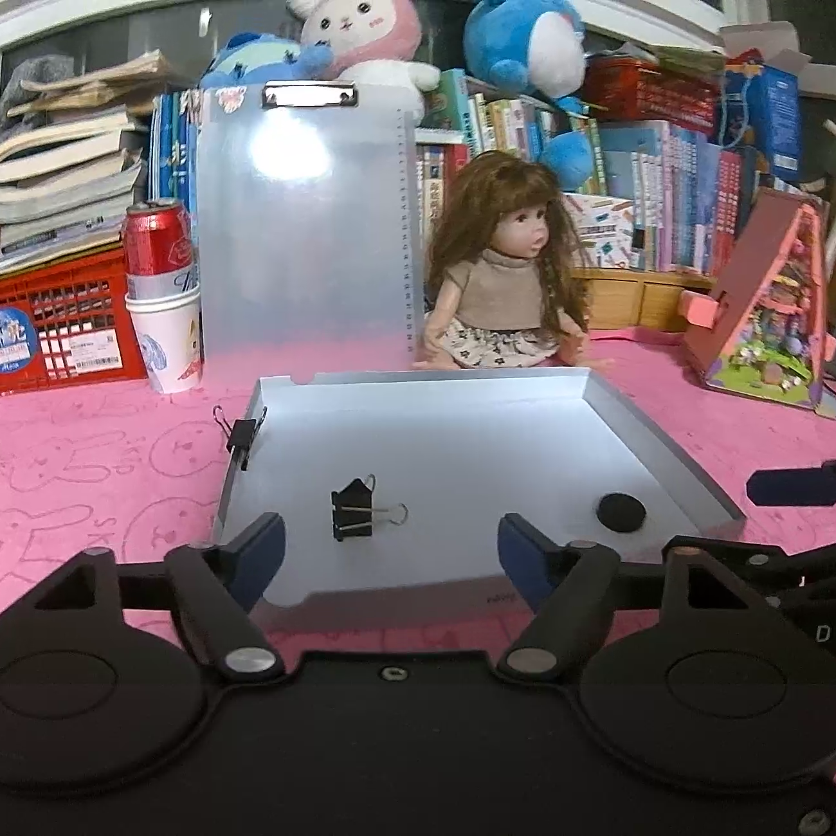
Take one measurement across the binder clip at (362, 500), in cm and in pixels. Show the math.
True size ≈ 3.1 cm
Edges: (354, 479), (373, 529)
Apparent size = √((373 - 354)² + (529 - 479)²) = 53 px
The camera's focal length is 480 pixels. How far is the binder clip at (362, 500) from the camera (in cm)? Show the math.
Depth = focal length × true size / apparent size = 480 × 3.1 / 53 = 28.1 cm
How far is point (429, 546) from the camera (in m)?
0.266
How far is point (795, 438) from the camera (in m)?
0.372
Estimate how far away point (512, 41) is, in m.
0.462
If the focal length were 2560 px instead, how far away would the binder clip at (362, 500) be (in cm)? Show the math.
Depth = focal length × true size / apparent size = 2560 × 3.1 / 53 = 149.7 cm
